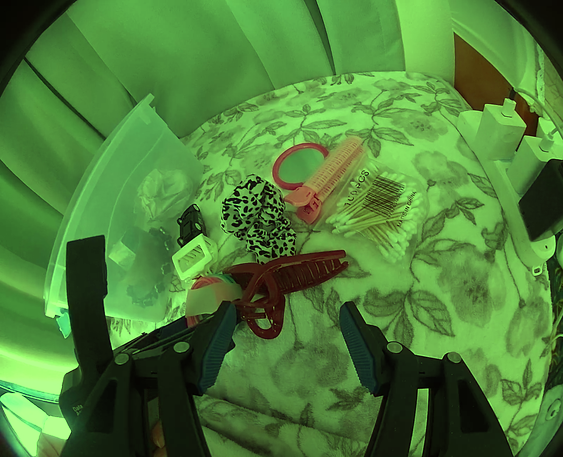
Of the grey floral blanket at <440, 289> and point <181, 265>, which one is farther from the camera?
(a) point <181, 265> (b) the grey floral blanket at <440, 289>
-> a
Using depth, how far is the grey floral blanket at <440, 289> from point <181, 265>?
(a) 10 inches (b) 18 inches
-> a
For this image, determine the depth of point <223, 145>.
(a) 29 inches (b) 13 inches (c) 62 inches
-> b
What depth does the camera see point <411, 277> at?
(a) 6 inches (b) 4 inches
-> a
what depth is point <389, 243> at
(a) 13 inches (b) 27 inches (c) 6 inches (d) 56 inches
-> c
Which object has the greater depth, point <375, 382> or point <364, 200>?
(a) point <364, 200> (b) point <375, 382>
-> a
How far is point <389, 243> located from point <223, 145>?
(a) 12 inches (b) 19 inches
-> a
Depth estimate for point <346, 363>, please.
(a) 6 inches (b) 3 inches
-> a
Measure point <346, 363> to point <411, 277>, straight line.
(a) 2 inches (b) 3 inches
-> b
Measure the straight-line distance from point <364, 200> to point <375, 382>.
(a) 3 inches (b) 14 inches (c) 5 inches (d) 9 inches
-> c
